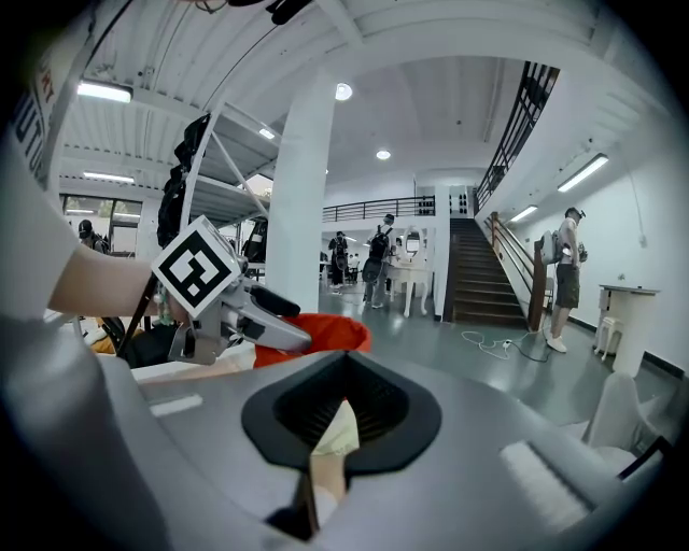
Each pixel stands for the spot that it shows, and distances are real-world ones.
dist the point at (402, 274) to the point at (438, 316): 0.861 m
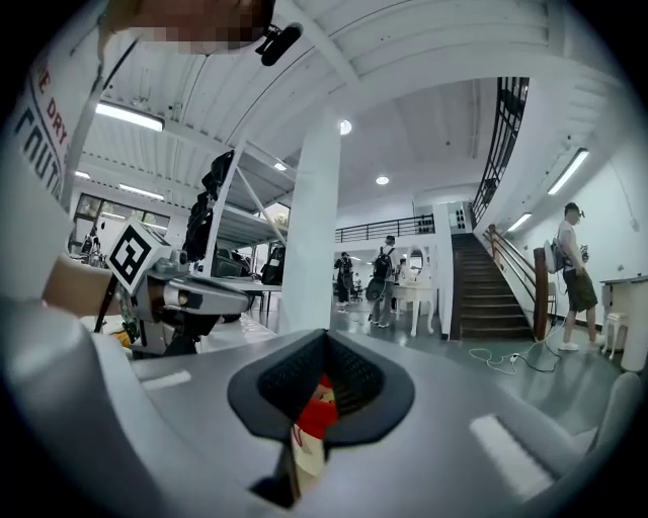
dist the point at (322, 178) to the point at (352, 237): 6.749 m
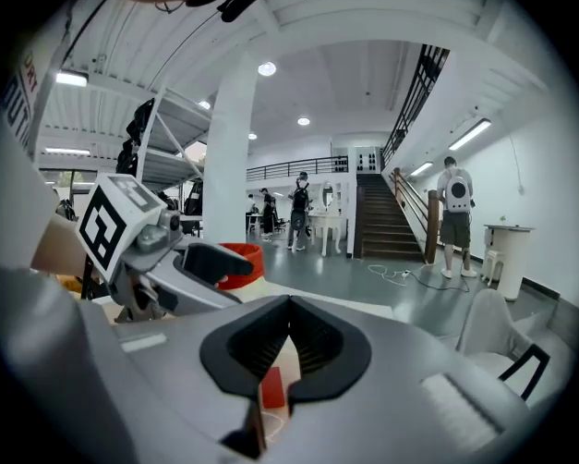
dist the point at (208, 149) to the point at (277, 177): 6.721 m
